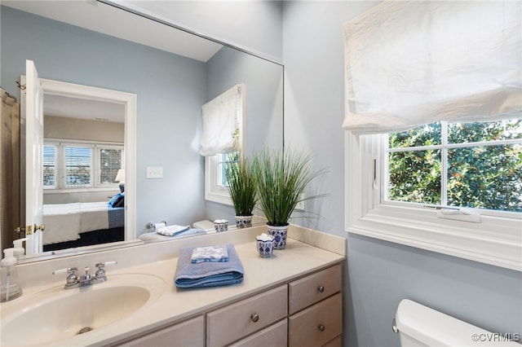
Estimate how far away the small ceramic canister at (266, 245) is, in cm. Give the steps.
Edges: (264, 233), (265, 258)
Actual size ~ 12.9 cm
Size in pixels = sqrt((265 - 264)**2 + (258 - 233)**2) = 25 px
Focal length ~ 230 px
Depth = focal length * actual size / size in pixels = 230 * 12.9 / 25 = 118.7 cm
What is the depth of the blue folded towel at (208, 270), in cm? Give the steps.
Edges: (174, 275), (243, 269)
Actual size ~ 26.8 cm
Size in pixels = sqrt((243 - 174)**2 + (275 - 269)**2) = 69 px
Depth = focal length * actual size / size in pixels = 230 * 26.8 / 69 = 89.3 cm
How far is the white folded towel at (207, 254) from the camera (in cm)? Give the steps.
Edges: (190, 255), (228, 253)
Actual size ~ 16.6 cm
Size in pixels = sqrt((228 - 190)**2 + (255 - 253)**2) = 38 px
Depth = focal length * actual size / size in pixels = 230 * 16.6 / 38 = 100.5 cm
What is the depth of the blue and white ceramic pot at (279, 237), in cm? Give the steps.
Edges: (277, 226), (277, 249)
Actual size ~ 13.4 cm
Size in pixels = 249 - 226 = 23 px
Depth = focal length * actual size / size in pixels = 230 * 13.4 / 23 = 134.0 cm
